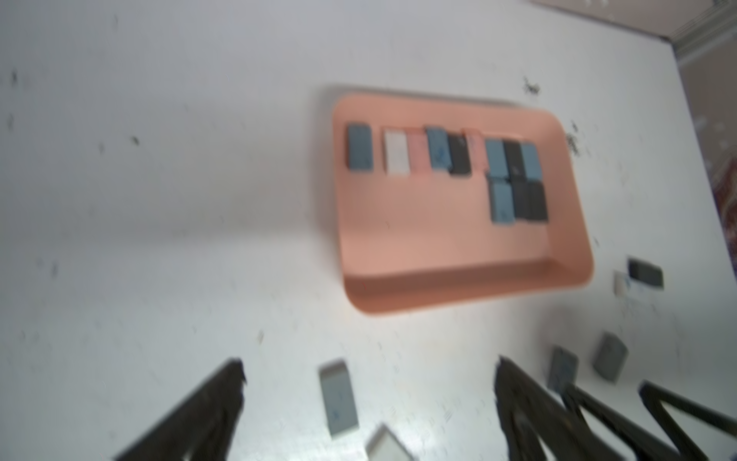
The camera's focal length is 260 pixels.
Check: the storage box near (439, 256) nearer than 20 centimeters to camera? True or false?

False.

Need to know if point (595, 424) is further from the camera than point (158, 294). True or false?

True.

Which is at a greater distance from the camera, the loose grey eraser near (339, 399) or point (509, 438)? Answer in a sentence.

The loose grey eraser near (339, 399) is more distant.

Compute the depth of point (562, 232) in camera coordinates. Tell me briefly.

Around 29.8 centimeters.

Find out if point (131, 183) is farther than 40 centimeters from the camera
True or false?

False.

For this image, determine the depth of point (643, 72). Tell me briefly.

Close to 42.9 centimeters.

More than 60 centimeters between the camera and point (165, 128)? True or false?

False.

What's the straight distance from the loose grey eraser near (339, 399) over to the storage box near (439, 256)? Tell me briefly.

15.7 centimeters

